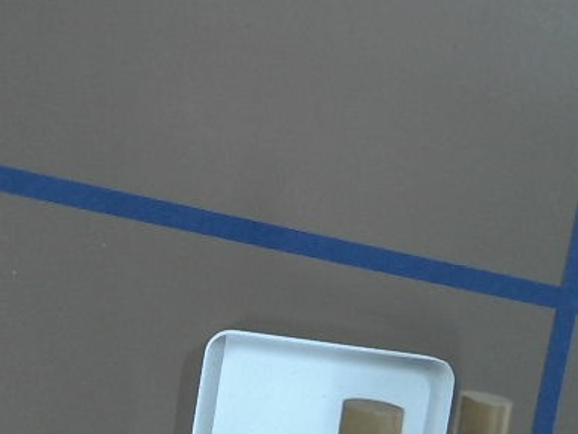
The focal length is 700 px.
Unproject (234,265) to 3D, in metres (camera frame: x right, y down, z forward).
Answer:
(-0.023, 0.020, 0.288)

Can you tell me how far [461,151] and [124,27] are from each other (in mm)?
148

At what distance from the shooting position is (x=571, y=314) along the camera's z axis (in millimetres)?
308

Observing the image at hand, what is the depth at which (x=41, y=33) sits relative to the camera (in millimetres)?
281

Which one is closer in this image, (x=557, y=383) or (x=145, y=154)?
(x=145, y=154)

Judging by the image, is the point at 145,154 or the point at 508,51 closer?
the point at 145,154

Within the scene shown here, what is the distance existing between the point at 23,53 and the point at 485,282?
211 mm

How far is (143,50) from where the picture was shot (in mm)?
286

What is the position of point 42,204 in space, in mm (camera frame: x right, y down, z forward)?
(-96, -5, 279)

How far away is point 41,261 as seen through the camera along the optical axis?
278 millimetres

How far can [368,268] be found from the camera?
0.970ft

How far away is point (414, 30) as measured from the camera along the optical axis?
302mm

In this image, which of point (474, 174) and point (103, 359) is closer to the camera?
point (103, 359)

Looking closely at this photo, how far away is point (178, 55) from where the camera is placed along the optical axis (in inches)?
11.34

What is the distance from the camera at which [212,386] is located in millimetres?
282

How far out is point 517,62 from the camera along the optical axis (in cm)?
30.8

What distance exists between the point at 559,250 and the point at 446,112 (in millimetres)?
80

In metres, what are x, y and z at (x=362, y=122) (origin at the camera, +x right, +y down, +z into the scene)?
(0.031, -0.040, 0.298)

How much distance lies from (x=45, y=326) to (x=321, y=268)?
0.113 m

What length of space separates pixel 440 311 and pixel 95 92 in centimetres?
16.8

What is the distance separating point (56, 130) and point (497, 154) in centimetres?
18.4
